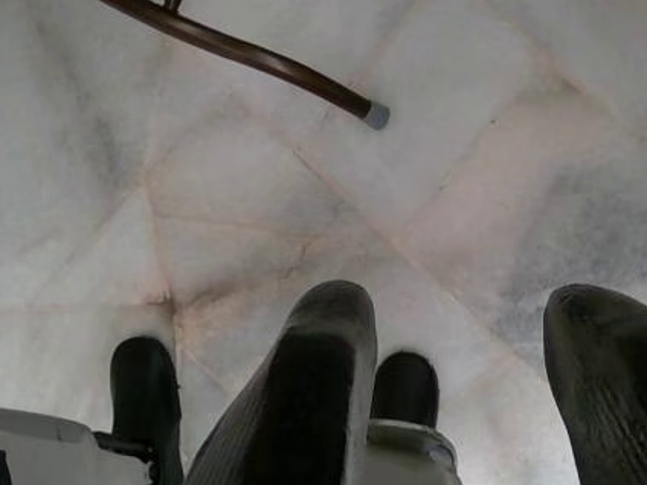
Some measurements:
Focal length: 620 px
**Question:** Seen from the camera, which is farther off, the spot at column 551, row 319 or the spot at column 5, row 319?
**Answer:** The spot at column 5, row 319.

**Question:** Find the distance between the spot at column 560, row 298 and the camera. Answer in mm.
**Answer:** 96 millimeters.

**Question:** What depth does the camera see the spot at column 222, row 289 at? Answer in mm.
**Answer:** 681 millimeters.

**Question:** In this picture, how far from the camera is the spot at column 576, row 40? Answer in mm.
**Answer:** 647 millimeters.

